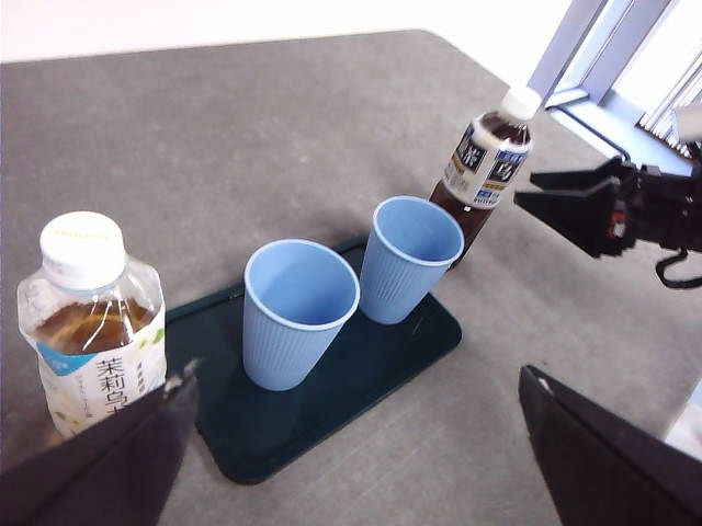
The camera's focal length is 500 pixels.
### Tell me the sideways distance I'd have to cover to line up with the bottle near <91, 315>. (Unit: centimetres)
Left 11.8 cm.

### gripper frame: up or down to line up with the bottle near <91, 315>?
Down.

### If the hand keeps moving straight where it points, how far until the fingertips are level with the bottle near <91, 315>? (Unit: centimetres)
About 9.3 cm.

